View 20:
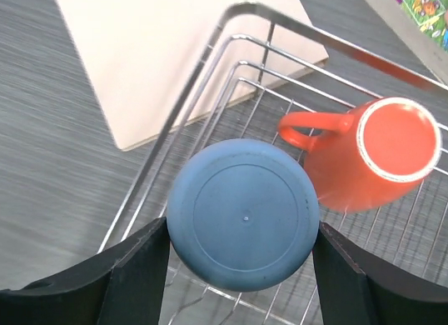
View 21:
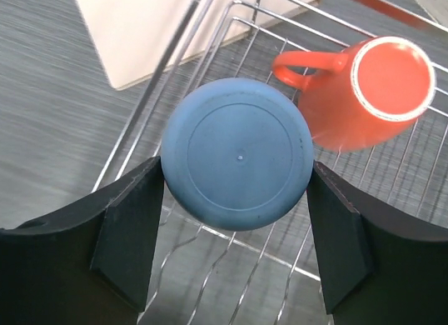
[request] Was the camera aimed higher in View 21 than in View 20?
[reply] No
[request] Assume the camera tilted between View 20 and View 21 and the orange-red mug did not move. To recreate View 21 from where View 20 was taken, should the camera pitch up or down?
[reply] Down
